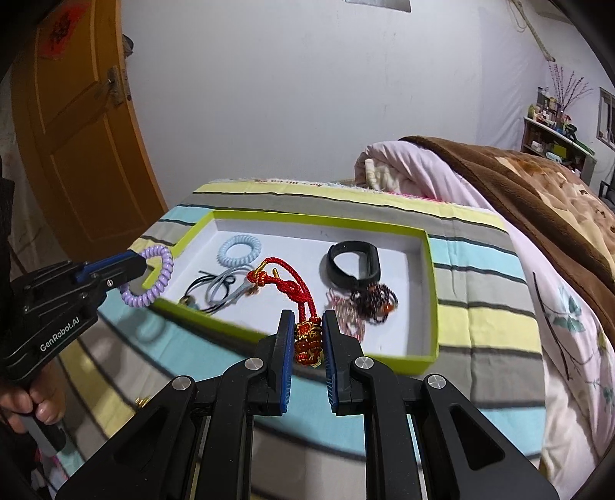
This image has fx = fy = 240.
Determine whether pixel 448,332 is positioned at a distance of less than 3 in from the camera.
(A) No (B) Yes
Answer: (A)
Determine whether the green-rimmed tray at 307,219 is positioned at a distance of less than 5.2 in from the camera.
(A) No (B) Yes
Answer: (A)
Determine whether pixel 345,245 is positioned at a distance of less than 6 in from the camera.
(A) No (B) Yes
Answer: (A)
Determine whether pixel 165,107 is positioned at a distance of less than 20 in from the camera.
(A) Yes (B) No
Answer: (B)
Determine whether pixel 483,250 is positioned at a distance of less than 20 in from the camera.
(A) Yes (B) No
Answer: (A)
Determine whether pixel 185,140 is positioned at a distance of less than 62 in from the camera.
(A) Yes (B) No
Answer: (A)
